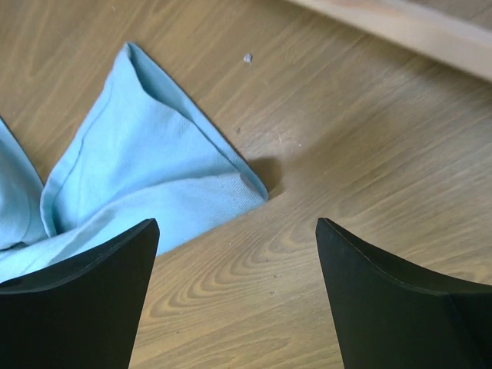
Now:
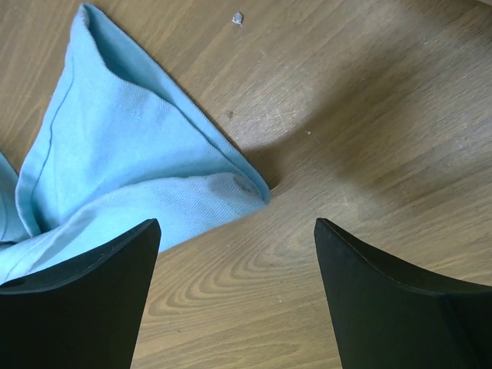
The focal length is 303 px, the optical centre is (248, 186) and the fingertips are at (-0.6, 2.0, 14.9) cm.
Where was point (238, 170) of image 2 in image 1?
[242, 174]
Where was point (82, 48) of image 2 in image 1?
[123, 74]
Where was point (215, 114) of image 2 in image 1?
[226, 130]
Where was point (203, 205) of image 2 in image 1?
[212, 202]
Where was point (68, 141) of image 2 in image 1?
[98, 150]
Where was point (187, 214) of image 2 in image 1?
[198, 211]
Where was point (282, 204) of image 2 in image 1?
[277, 205]
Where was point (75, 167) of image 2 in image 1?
[101, 173]
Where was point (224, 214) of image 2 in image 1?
[230, 209]
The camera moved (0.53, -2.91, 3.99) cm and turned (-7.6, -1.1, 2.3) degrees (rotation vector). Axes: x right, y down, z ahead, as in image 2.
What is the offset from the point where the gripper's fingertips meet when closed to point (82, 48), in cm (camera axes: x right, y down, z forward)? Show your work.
Same point in image 1: (123, 74)
Lens distortion: small
Corrected for the turn = (123, 74) rotated by (7.6, 1.1, -2.3) degrees = (117, 32)
Disparity in x = 117 - 82 = 35 px
Pixels from centre = 117 - 248 = -131 px
Depth = (focal length * move right - pixels from centre * move ahead) / disparity = (303 * 0.53 - (-131) * 3.99) / 35 = (160.59 - (-522.69)) / 35 = 683.28 / 35 = 19.5 cm
Right of the camera: about -10.8 cm
Down from the camera: about -9.0 cm
Offset = (right, down, depth) - fingertips = (-10.8, -9.0, 19.5) - (-0.6, 2.0, 14.9) = (-10.2, -11.0, 4.6) cm
Is that point where the fingertips would close? no
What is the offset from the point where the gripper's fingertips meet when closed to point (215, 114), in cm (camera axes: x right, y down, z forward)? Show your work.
Same point in image 1: (226, 130)
Lens distortion: small
Corrected for the turn = (226, 130) rotated by (7.6, 1.1, -2.3) degrees = (228, 88)
Disparity in y = 88 - 114 = -26 px
Pixels from centre = 88 - 186 = -98 px
Depth = (focal length * move down - pixels from centre * move ahead) / disparity = (303 * (-2.91) - (-98) * 3.99) / (-26) = (-881.73 - (-391.02)) / (-26) = -490.71 / (-26) = 18.9 cm
Right of the camera = (x - centre x) * depth / focal length = (215 - 248) * 18.9 / 303 = -2.1 cm
Down from the camera = (y - centre y) * depth / focal length = (114 - 186) * 18.9 / 303 = -4.5 cm
Offset = (right, down, depth) - fingertips = (-2.1, -4.5, 18.9) - (-0.6, 2.0, 14.9) = (-1.5, -6.5, 4.0) cm
Is that point where the fingertips would close? no
